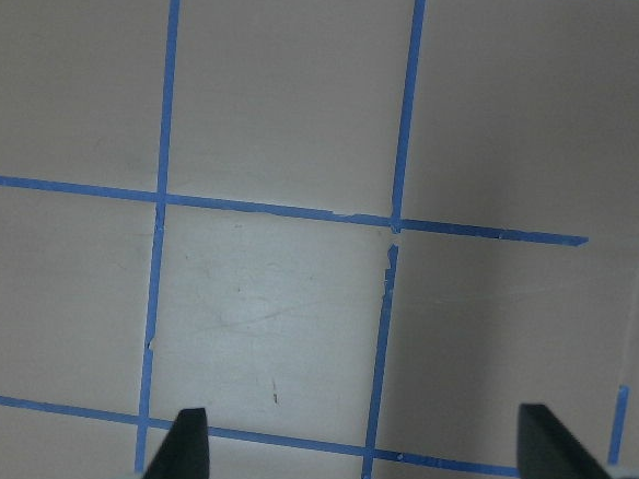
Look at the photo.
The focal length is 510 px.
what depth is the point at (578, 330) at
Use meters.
Estimated at 0.494 m.

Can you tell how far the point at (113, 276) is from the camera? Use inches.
20.7 in.

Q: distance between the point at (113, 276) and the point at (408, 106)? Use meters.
It comes to 0.345 m.

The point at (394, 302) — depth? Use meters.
Looks like 0.506 m.

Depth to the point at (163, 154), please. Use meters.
About 0.511 m.

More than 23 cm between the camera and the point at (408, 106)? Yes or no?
yes

